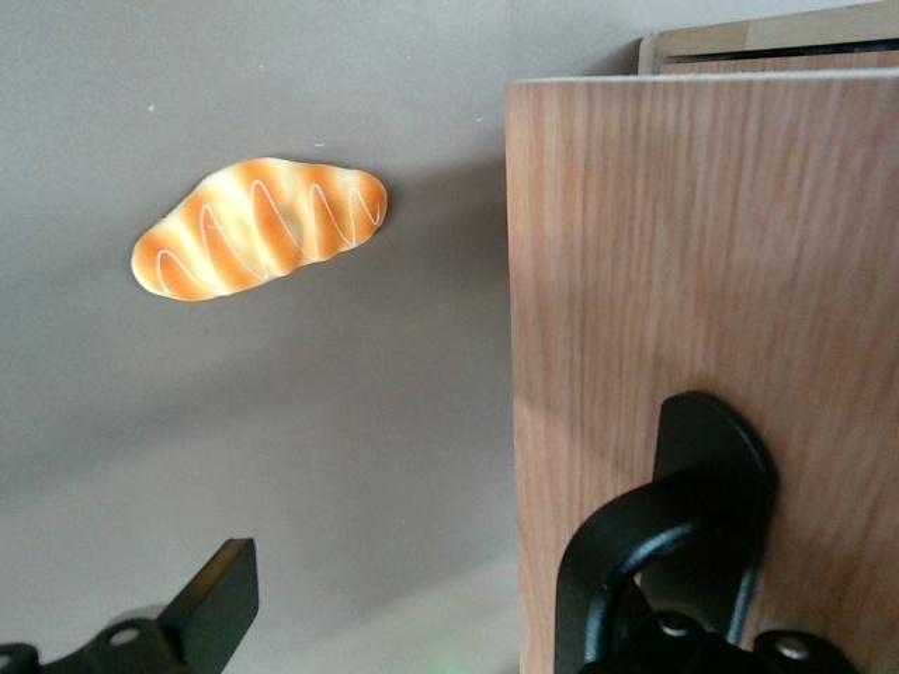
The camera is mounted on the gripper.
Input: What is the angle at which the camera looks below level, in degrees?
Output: 60°
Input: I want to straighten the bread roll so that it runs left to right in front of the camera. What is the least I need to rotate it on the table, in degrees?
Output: 15°
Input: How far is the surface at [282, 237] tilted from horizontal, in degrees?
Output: 13°
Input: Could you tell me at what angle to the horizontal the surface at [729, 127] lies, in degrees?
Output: 83°
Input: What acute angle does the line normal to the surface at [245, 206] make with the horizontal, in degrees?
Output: 67°
